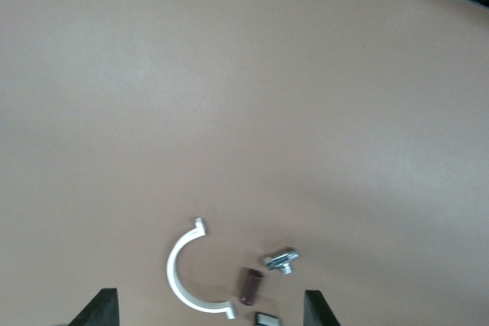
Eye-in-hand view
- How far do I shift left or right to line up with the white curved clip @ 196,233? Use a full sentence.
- The side-to-side move that centers the gripper on the white curved clip @ 196,233 is 5.1 cm to the left.
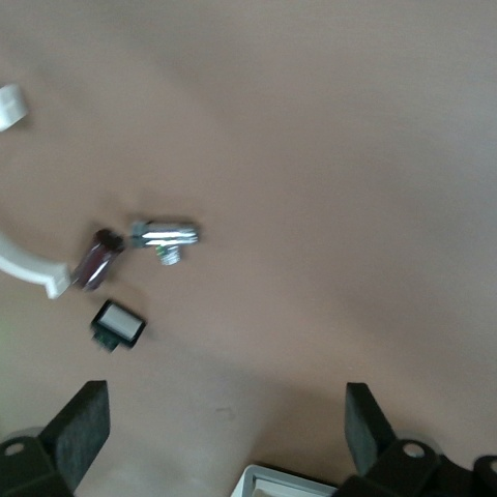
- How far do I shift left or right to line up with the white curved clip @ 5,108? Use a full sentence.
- The side-to-side move that centers the gripper on the white curved clip @ 5,108 is 18.1 cm to the left.
